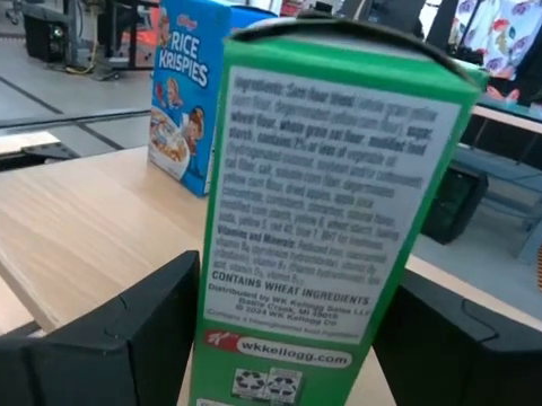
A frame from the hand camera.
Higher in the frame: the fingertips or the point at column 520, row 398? the fingertips
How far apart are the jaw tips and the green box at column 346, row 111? 5.8 centimetres
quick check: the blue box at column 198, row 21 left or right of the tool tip left
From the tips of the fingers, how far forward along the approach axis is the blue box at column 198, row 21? 14.8 centimetres
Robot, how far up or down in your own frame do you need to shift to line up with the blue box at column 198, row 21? up: 8.2 centimetres
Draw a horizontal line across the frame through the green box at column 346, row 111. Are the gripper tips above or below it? below
